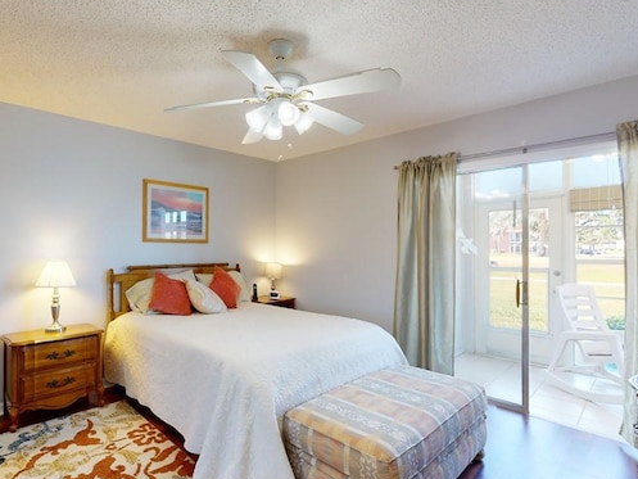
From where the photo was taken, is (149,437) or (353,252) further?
(353,252)

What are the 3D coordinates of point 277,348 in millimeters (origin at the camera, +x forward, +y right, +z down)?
(2246, -253, 667)

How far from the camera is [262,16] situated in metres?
1.87

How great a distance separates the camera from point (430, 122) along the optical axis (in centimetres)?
349

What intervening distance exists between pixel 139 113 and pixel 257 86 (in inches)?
68.0

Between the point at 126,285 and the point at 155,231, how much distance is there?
2.05 ft

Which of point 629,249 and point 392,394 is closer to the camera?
point 392,394

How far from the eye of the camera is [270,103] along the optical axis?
2123 millimetres

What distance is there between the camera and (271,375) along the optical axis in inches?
77.8

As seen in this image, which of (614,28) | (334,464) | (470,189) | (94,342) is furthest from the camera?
(470,189)

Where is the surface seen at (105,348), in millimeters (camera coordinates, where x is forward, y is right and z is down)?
(3292, -1937, 991)

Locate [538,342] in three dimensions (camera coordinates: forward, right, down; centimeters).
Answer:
(416, 242, 114)

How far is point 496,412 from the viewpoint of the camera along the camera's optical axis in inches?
121

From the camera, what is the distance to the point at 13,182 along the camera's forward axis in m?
2.95

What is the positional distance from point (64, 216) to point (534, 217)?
4.79 m

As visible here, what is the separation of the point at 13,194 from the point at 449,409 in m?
3.55

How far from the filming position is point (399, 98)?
292 cm

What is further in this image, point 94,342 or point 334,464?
point 94,342

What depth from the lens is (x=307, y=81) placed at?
2.40 metres

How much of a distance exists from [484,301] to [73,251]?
4.14 meters

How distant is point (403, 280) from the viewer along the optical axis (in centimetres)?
358

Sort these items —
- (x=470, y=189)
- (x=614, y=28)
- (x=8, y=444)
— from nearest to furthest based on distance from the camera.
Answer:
(x=614, y=28)
(x=8, y=444)
(x=470, y=189)

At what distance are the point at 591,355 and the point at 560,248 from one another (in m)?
1.15
